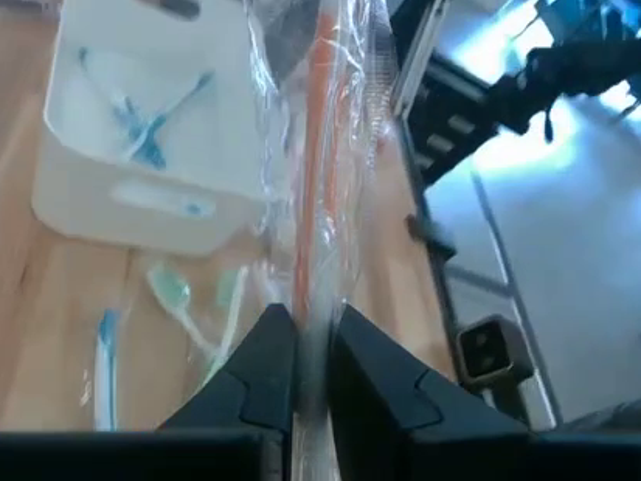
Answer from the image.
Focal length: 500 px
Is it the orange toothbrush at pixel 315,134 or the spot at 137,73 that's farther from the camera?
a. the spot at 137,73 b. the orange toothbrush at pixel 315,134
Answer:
a
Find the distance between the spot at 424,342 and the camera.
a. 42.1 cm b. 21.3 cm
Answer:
a
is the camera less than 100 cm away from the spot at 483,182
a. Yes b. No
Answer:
b
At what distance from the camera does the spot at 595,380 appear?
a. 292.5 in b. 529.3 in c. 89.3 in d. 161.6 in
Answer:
c
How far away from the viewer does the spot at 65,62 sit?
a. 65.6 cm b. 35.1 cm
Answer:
b
